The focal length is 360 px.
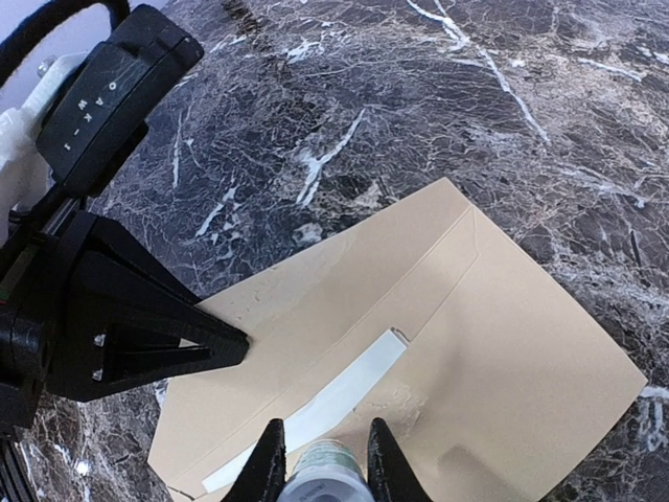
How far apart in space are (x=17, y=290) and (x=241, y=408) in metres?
0.12

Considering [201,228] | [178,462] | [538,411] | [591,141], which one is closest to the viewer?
[538,411]

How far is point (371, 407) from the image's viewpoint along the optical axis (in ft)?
0.46

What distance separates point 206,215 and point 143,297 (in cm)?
11.2

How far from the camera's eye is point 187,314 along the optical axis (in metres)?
0.13

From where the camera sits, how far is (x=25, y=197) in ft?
0.31

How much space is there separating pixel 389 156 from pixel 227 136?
0.404ft

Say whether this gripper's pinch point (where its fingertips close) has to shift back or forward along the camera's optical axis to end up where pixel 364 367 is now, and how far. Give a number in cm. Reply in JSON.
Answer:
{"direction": "forward", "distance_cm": 5.3}

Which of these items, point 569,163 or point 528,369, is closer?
point 528,369

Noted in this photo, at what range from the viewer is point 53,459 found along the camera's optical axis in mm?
206

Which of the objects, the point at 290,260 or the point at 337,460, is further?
the point at 290,260

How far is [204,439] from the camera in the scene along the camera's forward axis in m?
0.16

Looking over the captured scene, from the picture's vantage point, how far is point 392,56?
0.687ft

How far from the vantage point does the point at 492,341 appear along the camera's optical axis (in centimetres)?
13.1

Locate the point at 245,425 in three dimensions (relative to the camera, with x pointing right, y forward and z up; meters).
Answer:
(-0.038, 0.157, -0.084)

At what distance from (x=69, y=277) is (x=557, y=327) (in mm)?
180

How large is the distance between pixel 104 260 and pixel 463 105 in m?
0.19

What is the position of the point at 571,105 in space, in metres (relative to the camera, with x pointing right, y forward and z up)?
(0.133, 0.151, 0.079)

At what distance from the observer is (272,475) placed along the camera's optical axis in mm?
67

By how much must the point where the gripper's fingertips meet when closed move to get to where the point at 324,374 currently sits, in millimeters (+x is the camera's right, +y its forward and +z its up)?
(0, 58, -2)

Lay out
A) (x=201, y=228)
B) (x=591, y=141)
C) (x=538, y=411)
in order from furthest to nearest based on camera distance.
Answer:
(x=201, y=228), (x=591, y=141), (x=538, y=411)

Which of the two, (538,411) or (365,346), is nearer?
(538,411)

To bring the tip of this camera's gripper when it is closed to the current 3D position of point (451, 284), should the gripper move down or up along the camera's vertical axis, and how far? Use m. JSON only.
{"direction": "up", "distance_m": 0.038}

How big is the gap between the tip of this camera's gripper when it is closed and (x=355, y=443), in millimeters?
52

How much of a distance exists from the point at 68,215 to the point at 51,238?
0.074ft

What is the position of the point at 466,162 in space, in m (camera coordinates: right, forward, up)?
(0.070, 0.164, 0.044)

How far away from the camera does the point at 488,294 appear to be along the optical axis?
13.8 centimetres
